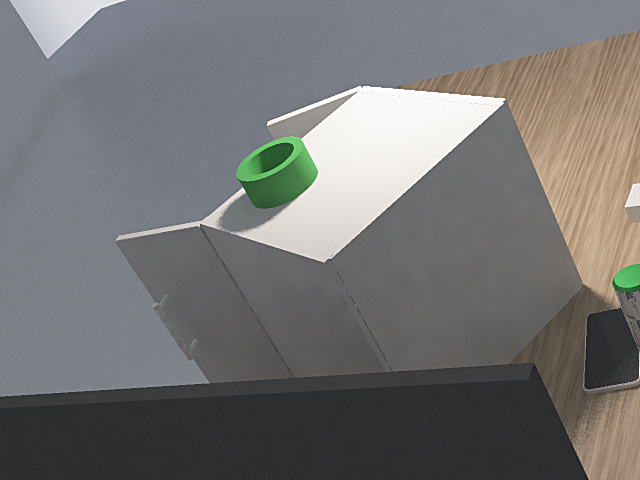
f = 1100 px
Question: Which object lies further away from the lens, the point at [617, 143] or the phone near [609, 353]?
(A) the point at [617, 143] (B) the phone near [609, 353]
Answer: A

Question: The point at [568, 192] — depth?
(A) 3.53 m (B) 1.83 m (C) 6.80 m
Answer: B

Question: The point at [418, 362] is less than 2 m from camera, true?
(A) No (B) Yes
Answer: B

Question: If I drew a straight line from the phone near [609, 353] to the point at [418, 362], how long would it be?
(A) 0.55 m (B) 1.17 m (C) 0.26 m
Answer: C

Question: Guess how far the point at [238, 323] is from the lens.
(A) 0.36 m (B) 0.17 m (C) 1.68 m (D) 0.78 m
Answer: C

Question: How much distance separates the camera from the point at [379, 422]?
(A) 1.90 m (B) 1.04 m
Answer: B

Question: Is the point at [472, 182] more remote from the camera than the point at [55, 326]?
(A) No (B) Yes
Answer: A

